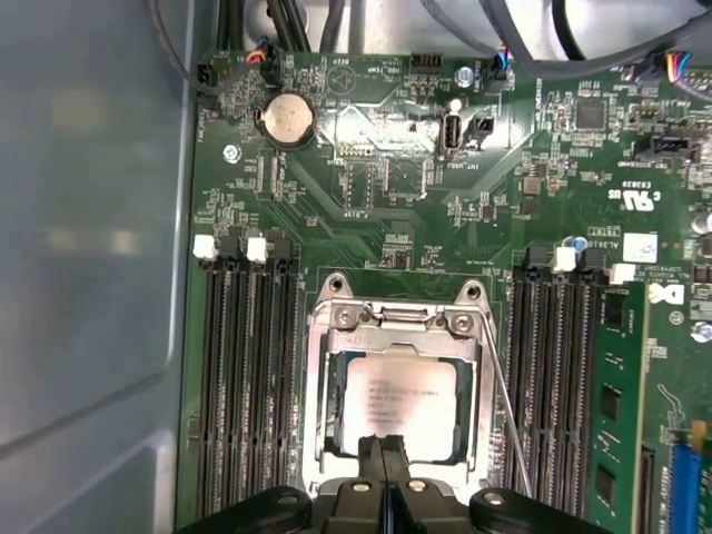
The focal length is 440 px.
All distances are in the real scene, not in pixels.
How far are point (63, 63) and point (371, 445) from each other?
0.467 feet

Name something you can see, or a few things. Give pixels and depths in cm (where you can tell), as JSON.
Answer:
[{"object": "thin wire lever", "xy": [512, 428]}, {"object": "green motherboard", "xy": [378, 199], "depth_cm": 18.2}, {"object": "cpu", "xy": [405, 401], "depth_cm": 17.2}, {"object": "coin cell battery", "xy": [287, 117], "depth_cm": 17.7}, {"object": "green memory module", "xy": [622, 412], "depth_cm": 15.3}]

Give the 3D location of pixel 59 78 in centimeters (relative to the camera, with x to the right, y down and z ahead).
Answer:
(-7.4, -4.8, 10.9)

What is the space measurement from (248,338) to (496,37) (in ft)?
0.554

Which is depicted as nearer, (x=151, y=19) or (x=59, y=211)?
(x=59, y=211)

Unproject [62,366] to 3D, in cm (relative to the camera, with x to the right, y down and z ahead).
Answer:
(-7.7, 2.5, 11.6)

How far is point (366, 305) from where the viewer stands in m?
0.176

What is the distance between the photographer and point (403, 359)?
0.567 ft

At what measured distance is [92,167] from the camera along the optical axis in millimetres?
124

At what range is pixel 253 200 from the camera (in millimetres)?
184

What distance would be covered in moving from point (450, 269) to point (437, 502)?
97 millimetres

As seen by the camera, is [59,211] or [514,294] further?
[514,294]

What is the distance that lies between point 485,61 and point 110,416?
0.623 ft

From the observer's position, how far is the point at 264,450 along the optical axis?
0.595 feet

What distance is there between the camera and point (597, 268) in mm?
160

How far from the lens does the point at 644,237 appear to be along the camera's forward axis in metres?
0.177

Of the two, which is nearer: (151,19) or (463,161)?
(151,19)

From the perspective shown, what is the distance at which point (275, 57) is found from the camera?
0.171 metres
